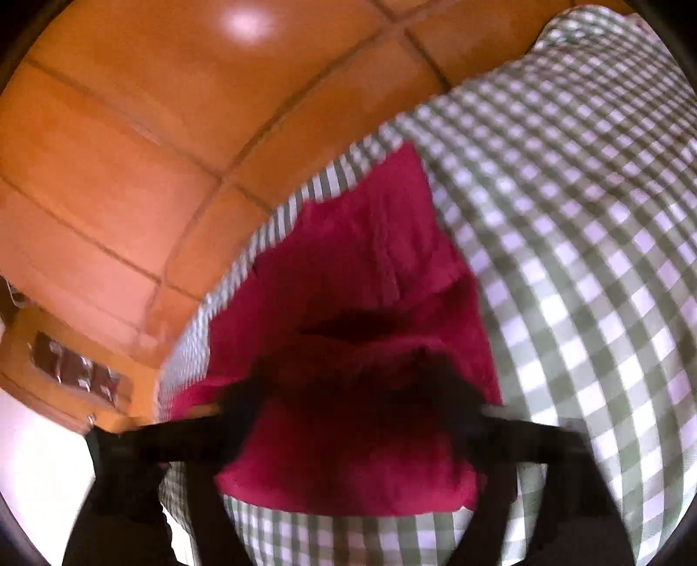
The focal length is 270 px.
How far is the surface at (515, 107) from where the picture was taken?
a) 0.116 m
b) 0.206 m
b) 0.206 m

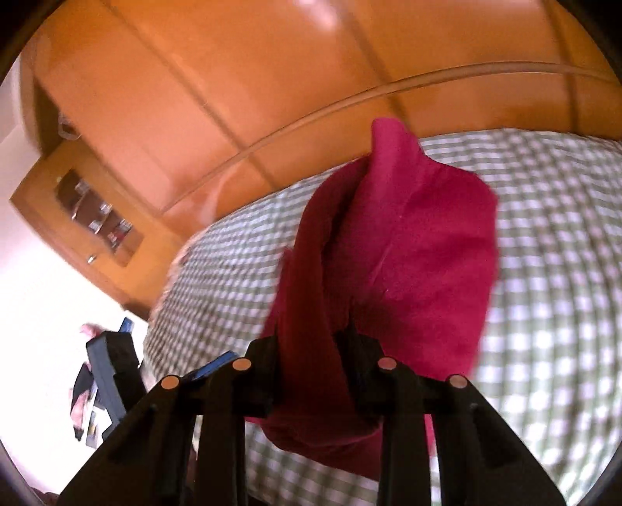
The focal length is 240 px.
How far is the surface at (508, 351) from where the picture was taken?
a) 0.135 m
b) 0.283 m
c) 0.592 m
a) 0.135 m

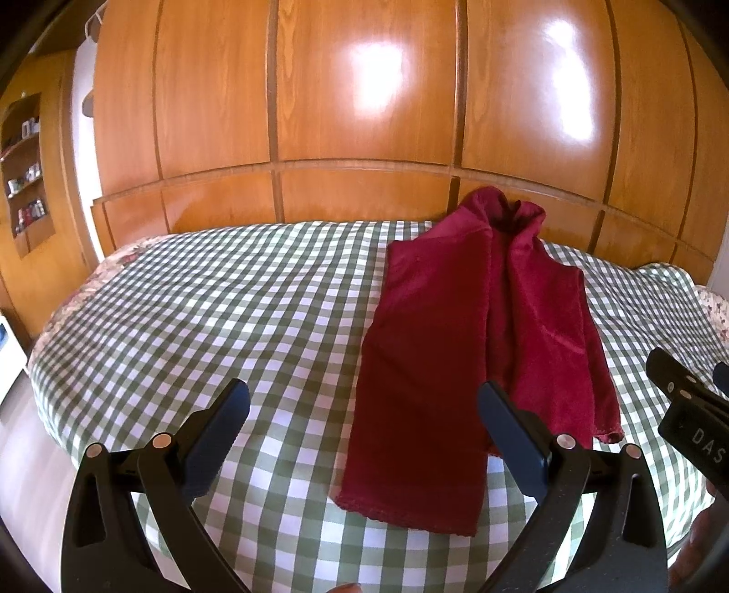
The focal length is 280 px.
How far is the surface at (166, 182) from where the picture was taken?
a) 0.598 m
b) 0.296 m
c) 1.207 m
a) 0.598 m

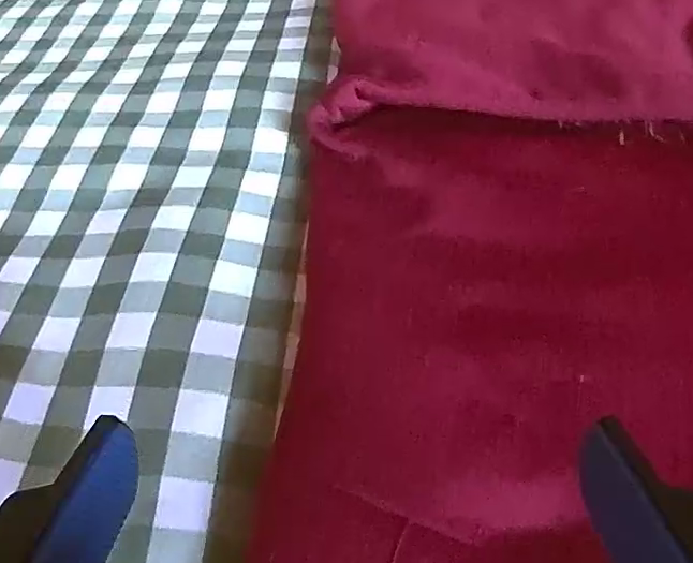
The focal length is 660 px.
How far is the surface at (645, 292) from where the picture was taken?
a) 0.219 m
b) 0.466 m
a) 0.219 m

